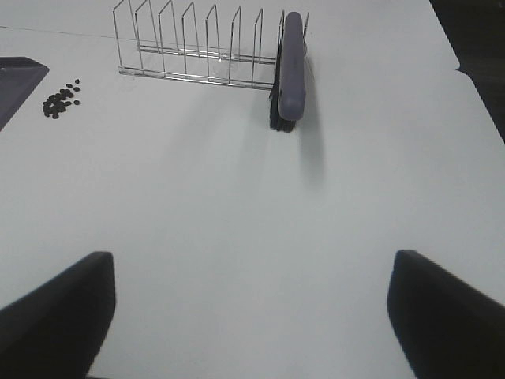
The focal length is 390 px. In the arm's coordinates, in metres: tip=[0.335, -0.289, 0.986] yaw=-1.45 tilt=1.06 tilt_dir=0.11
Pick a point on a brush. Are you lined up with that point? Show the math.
Brush: pixel (289, 72)
Going straight down, the gripper lands: below the picture
Offset right in the picture: about 0.049 m
Offset up in the picture: about 0.315 m
Picture right, in the arm's axes = (cos(yaw), sin(yaw)) = (cos(-1.45), sin(-1.45)) = (0.121, -0.993)
Picture up, in the arm's axes = (-sin(yaw), cos(yaw)) = (0.993, 0.121)
Move = offset right * picture right + offset up * picture up = 0.049 * (0.121, -0.993) + 0.315 * (0.993, 0.121) = (0.319, -0.011) m
Goal = tip + move = (0.335, -0.289) + (0.319, -0.011) = (0.654, -0.300) m
Length of the move = sqrt(0.319^2 + (-0.011)^2) = 0.319 m
Lined up (within 0.02 m)? 0.319 >= 0.02, so no
